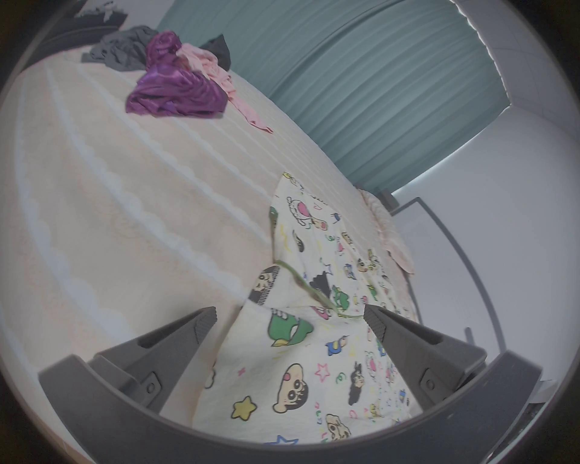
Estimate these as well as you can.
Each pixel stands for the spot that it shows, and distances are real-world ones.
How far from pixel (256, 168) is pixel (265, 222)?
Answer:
About 12.2 cm.
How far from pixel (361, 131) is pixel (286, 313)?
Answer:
About 160.6 cm.
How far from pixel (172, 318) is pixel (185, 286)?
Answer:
About 2.7 cm.
